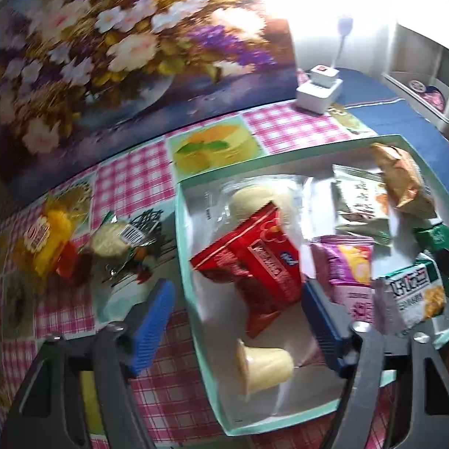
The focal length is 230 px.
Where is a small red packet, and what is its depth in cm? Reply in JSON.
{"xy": [255, 255], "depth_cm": 14.9}
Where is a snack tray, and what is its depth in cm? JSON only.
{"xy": [217, 310], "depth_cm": 18.3}
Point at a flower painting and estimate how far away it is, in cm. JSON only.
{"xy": [92, 65], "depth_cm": 21.9}
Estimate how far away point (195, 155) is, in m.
0.289
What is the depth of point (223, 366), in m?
0.158
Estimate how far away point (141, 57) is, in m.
0.239
